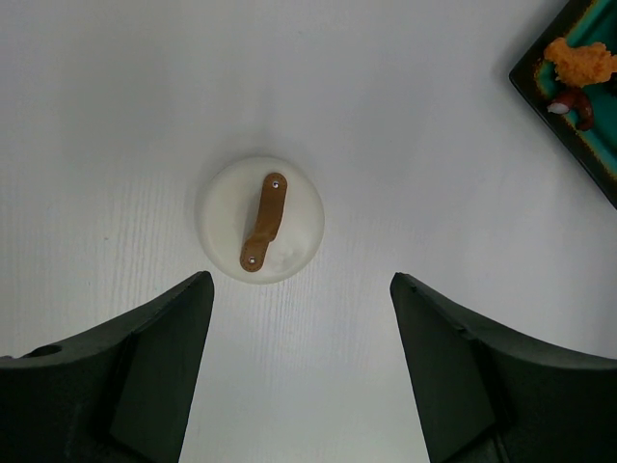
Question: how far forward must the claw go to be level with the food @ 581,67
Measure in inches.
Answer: Approx. 9.8 in

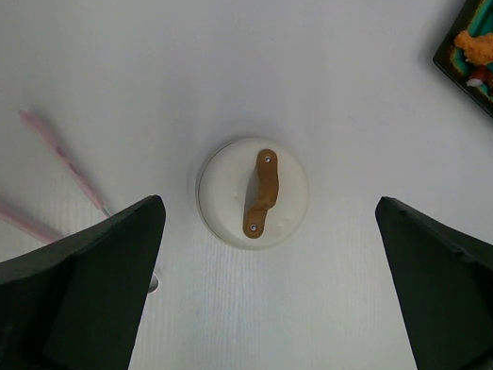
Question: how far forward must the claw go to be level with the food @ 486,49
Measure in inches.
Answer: Approx. 11.6 in

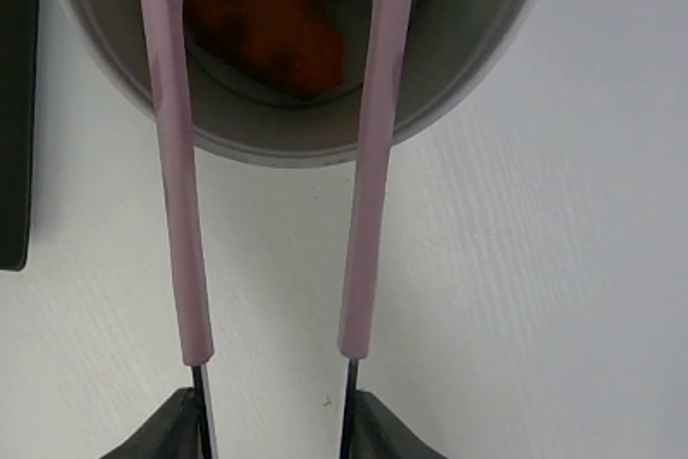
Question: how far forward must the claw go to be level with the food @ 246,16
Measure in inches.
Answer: Approx. 6.3 in

